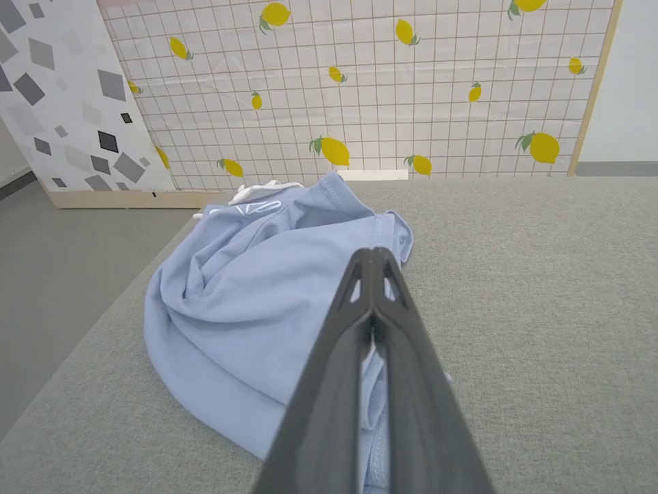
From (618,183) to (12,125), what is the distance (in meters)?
1.645

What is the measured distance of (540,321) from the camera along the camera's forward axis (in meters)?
0.244

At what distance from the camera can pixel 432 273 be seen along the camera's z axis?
0.299 metres

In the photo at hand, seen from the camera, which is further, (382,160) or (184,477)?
(382,160)

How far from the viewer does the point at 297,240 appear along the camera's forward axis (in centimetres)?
28.3

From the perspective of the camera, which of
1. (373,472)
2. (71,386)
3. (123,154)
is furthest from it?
(123,154)

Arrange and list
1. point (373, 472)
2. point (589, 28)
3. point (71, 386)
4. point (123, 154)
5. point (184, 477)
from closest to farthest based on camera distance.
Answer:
point (373, 472), point (184, 477), point (71, 386), point (589, 28), point (123, 154)

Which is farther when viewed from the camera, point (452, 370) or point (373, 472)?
point (452, 370)

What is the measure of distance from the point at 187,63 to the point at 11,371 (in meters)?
0.854

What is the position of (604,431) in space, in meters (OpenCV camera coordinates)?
(0.165, 0.112, 0.184)

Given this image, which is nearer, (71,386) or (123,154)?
(71,386)

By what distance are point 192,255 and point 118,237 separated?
1044 millimetres

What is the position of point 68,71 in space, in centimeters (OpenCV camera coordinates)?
(-75.1, -50.8, 97.8)

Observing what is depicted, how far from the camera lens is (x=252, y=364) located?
243mm

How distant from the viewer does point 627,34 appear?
2.572ft

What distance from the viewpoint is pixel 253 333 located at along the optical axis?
25.9 cm

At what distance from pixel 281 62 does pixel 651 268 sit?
872mm

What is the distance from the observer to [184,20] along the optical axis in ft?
2.734

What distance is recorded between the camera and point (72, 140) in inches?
44.58

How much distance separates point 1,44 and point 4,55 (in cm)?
3.3

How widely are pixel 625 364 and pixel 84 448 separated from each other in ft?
1.239

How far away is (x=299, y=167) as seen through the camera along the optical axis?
1.039 meters

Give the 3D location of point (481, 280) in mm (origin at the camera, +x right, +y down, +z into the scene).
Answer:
(134, 30, 283)
